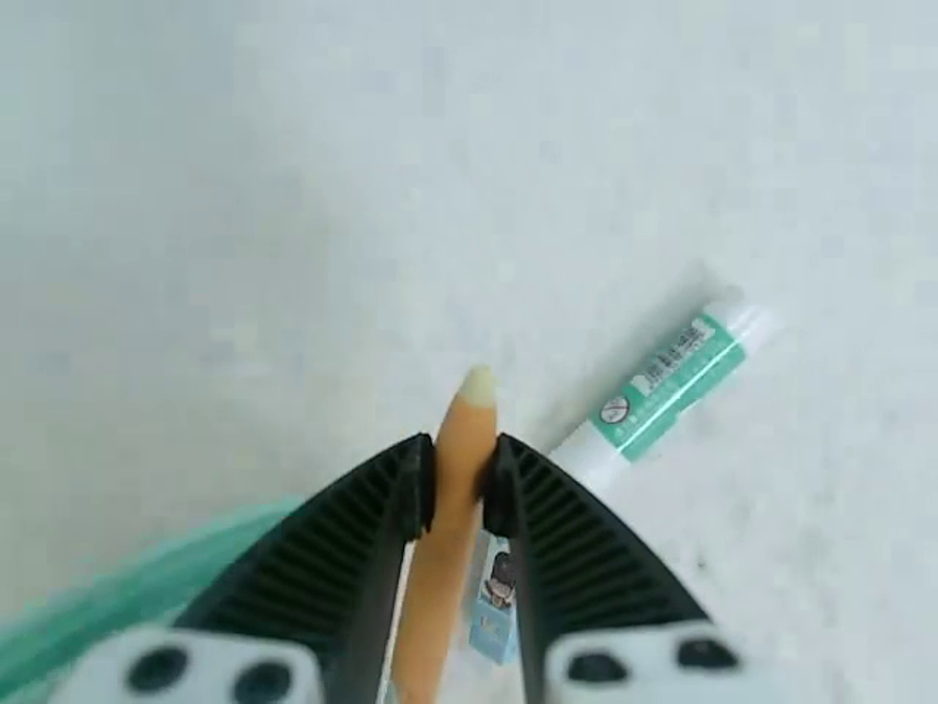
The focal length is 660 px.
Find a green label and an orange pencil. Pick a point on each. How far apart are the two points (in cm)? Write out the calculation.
Green label: pixel (679, 374), depth ≈ 21.5 cm
Orange pencil: pixel (466, 431), depth ≈ 12.7 cm
Gap in the image plane ≈ 6.7 cm
Depth gap = 21.5 − 12.7 = 8.8 cm
Straight-line distance = √(gap in the image plane² + depth gap²) = √(6.7² + 8.8²) = 11.1 cm
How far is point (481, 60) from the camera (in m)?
0.224
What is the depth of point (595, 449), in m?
0.219
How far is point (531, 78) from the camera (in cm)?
22.3
